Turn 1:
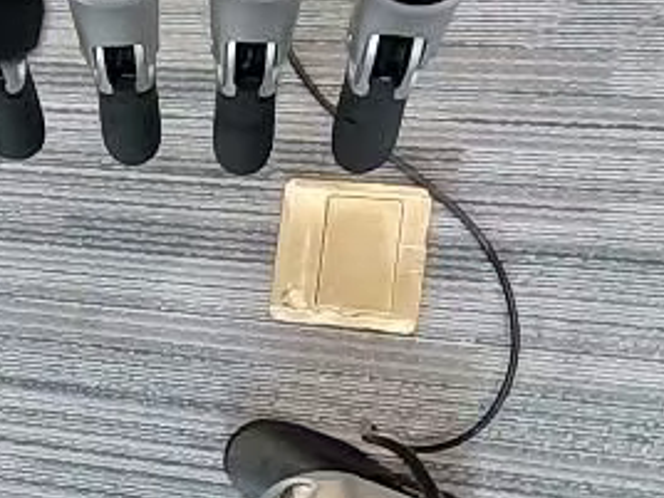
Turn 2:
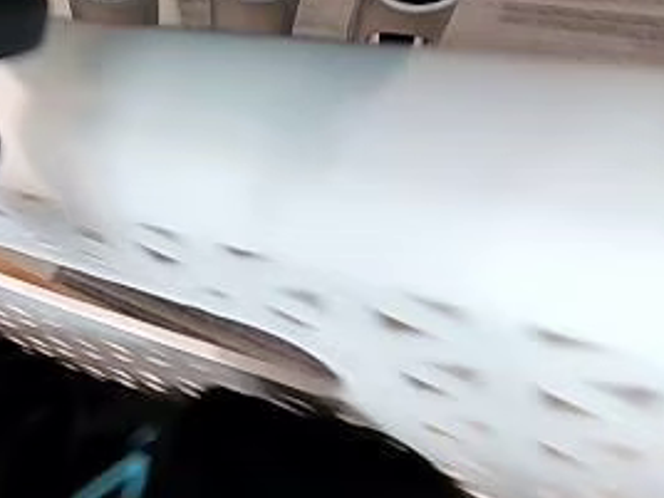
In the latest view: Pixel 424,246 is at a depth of eight centimetres.
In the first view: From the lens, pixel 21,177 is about fifty-eight centimetres away.
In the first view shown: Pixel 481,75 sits sixty-one centimetres from the camera.
